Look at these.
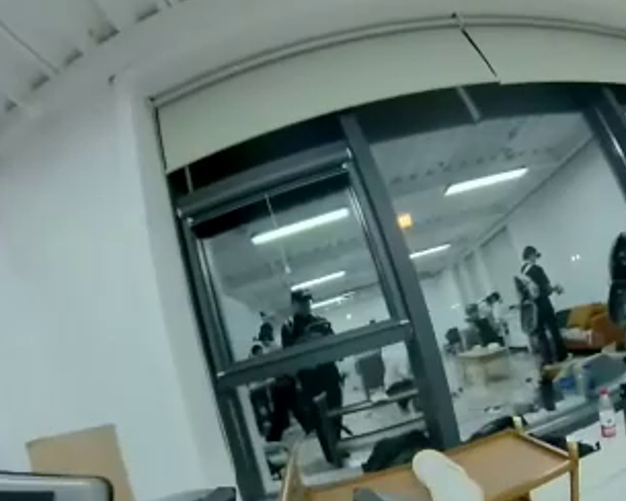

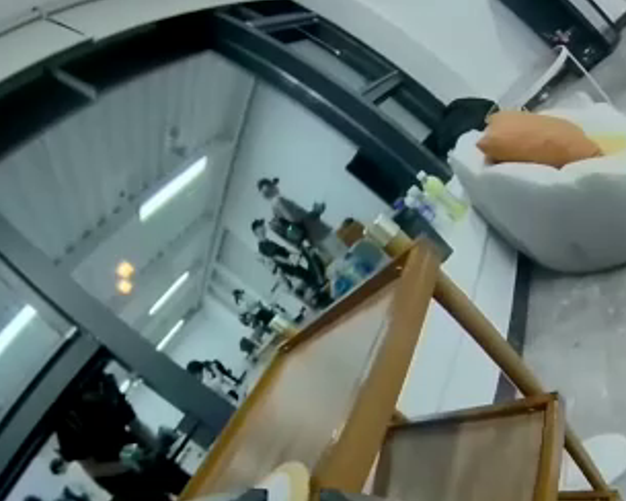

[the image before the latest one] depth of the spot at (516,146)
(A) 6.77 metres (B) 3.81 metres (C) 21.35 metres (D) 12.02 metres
B

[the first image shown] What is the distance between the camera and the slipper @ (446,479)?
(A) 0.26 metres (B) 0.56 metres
B

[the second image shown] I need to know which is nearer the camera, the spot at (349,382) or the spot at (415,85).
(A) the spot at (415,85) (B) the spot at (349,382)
B

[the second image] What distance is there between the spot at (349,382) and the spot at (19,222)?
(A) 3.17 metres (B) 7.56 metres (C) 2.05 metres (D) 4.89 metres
A

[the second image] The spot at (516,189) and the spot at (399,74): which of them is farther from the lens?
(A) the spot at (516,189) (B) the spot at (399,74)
B

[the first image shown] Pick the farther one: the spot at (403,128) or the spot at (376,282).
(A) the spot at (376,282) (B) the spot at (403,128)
B

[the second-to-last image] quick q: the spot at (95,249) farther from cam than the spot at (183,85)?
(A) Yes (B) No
B

